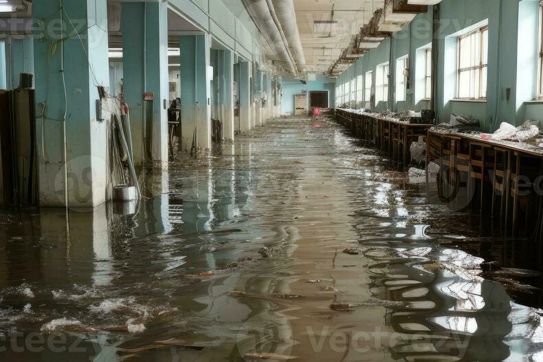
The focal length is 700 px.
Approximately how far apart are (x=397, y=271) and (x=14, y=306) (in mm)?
2288

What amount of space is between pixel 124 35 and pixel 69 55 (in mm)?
3908

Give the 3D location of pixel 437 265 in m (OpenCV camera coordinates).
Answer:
(1.11, 0.57, 4.66)

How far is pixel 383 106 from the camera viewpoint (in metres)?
21.6

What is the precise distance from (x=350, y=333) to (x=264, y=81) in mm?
33059

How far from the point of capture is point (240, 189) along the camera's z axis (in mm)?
8906

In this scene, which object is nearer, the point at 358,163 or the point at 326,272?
the point at 326,272

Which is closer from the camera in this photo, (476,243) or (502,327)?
(502,327)

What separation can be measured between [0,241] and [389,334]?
3594 millimetres

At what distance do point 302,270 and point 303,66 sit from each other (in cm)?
3131

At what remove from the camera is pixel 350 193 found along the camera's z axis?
8412 millimetres

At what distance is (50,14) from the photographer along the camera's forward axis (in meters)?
7.17

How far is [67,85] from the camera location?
23.6ft

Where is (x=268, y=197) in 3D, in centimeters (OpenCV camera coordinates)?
(-4, 19, 818)

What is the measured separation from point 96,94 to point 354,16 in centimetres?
1347

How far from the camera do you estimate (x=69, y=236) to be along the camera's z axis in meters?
5.88

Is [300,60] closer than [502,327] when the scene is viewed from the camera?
No

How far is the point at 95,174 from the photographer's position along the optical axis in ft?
24.3

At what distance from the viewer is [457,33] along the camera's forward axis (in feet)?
40.7

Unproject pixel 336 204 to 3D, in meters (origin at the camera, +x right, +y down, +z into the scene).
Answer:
(0.69, 0.26, 7.46)

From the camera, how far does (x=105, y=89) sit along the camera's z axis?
761 cm

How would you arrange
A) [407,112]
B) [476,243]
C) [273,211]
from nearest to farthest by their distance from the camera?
[476,243]
[273,211]
[407,112]

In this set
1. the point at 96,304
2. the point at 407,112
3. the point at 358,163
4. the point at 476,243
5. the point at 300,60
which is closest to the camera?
the point at 96,304
